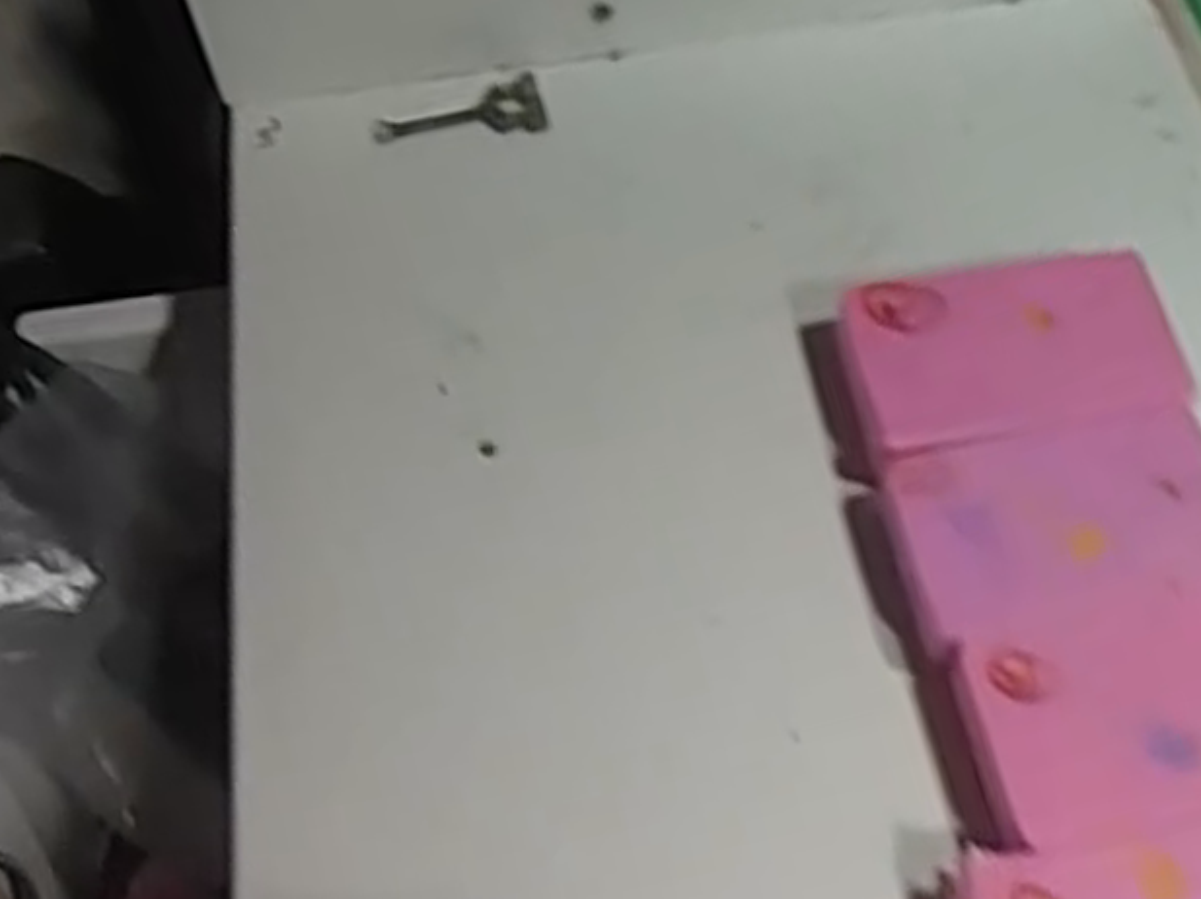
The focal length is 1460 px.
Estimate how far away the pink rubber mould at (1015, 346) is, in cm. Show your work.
Opposite edges: (843, 381), (1166, 315)
Real size ≈ 7.4 cm
Size in the image = √((1166 - 843)² + (381 - 315)²) = 330 px
Distance from the camera = focal length · real size / size in the image = 1460 · 7.4 / 330 = 32.7 cm
